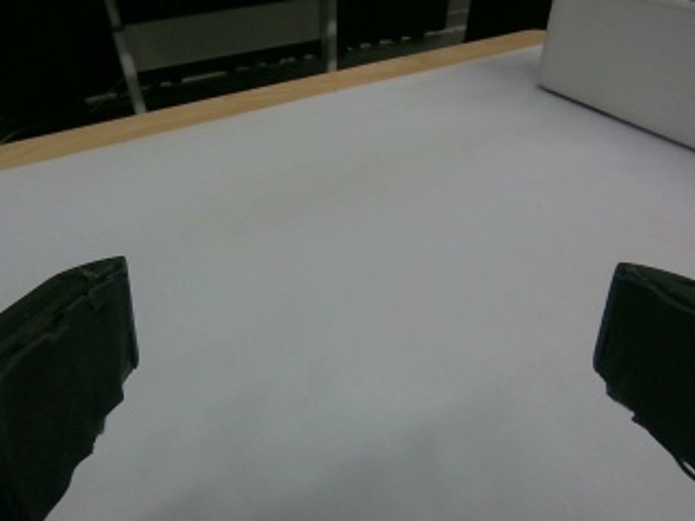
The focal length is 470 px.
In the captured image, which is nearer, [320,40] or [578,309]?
[578,309]

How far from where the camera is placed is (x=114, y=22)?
141.6cm

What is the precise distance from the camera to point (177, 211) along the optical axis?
30.2 cm

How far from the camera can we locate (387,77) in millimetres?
532

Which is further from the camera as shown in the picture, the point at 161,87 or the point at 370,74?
the point at 161,87

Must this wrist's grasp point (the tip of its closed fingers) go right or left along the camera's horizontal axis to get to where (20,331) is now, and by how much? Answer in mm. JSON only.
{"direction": "left", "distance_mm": 48}

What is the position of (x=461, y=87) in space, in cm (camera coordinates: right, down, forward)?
(11.1, -16.9, 46.7)

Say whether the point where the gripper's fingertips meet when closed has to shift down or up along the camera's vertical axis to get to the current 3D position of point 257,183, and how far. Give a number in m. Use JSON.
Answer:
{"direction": "up", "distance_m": 0.062}

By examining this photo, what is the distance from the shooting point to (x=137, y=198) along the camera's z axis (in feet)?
1.03

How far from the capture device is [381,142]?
379mm

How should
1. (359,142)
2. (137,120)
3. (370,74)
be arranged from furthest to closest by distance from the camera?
(370,74), (137,120), (359,142)

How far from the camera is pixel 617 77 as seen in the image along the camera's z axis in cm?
39.5

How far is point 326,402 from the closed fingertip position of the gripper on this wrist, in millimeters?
101

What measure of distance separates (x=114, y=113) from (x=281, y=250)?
185.7cm

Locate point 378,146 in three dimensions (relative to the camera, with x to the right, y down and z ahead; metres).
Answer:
(0.024, -0.090, 0.373)

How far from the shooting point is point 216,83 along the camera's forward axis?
2.05 metres

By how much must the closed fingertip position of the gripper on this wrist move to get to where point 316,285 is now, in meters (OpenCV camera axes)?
(-0.020, 0.006, 0.139)

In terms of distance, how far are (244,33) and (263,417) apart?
5.684 ft

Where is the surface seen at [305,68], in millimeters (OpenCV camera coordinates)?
(-198, -884, 2159)

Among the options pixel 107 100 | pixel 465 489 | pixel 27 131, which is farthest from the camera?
pixel 107 100

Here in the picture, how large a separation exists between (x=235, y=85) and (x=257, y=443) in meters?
2.08

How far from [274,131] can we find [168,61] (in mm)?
1427

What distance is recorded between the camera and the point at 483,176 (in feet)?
1.12

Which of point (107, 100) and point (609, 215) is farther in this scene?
point (107, 100)

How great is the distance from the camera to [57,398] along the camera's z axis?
0.214ft

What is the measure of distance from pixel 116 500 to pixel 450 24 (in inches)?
112.15

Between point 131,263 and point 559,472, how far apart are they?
0.761 feet
